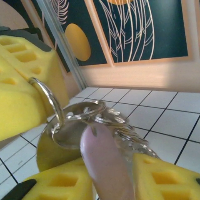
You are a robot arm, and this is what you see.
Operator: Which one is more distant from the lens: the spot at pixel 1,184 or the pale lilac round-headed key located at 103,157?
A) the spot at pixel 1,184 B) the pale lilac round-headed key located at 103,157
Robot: A) the spot at pixel 1,184
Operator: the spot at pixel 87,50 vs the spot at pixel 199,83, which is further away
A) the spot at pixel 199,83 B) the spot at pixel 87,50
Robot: B) the spot at pixel 87,50
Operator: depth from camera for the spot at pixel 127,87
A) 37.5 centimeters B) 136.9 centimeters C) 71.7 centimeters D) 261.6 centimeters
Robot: C) 71.7 centimeters
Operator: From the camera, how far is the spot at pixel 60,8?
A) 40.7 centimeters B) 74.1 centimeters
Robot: B) 74.1 centimeters
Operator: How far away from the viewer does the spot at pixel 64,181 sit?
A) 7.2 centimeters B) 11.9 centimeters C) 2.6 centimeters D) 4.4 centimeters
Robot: A) 7.2 centimeters
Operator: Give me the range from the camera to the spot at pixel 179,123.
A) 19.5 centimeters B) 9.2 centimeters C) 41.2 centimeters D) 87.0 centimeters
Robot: C) 41.2 centimeters
